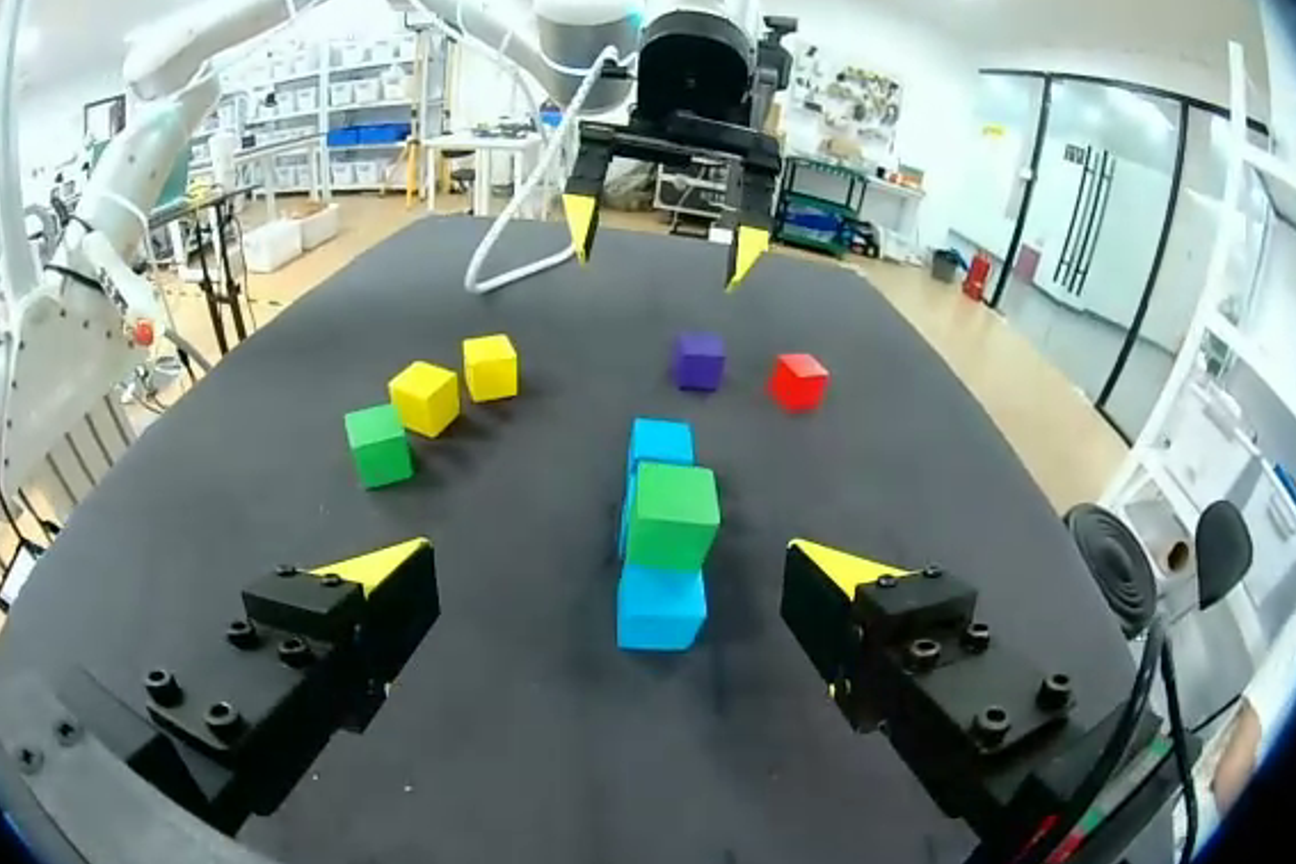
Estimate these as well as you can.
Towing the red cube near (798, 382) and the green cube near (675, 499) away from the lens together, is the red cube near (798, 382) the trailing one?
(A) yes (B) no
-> (B) no
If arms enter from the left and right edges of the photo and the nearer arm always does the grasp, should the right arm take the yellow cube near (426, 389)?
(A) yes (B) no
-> (B) no
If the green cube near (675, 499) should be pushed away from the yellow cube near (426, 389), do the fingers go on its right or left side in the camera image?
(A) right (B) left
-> (B) left
